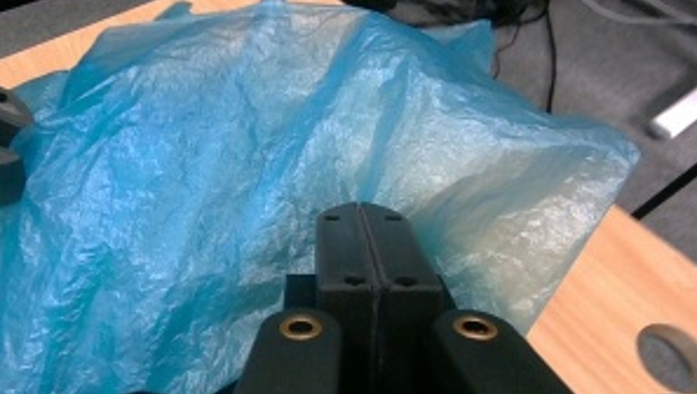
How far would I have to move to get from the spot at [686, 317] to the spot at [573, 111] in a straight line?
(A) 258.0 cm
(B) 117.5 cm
B
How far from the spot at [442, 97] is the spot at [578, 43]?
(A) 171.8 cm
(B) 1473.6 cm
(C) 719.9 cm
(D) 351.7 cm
A
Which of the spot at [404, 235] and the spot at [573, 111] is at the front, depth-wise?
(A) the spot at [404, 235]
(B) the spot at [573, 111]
A
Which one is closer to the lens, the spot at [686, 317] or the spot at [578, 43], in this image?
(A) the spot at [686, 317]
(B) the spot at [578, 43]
A
